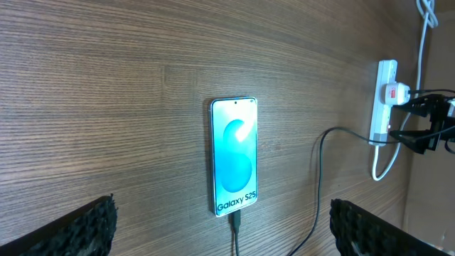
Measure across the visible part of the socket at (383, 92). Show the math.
Actual size ≈ 18.9 cm
Edge pixels: (378, 140), (388, 60)
Size in the image = √((388 - 378)² + (140 - 60)²) = 81 px
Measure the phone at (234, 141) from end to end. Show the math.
Actual size ≈ 14.4 cm
Edge pixels: (233, 98), (237, 209)
Size in the image = √((237 - 233)² + (209 - 98)²) = 111 px
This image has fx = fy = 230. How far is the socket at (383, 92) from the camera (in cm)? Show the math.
Depth = focal length × actual size / size in the image = 230 × 18.9 / 81 = 53.7 cm
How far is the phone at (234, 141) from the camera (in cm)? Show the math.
Depth = focal length × actual size / size in the image = 230 × 14.4 / 111 = 29.8 cm
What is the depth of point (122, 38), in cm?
20.3
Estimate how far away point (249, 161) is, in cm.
30.2
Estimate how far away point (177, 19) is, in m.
0.231
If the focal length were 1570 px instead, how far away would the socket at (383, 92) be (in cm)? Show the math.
Depth = focal length × actual size / size in the image = 1570 × 18.9 / 81 = 366.3 cm
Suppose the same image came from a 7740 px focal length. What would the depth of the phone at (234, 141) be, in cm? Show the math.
Depth = focal length × actual size / size in the image = 7740 × 14.4 / 111 = 1004.1 cm
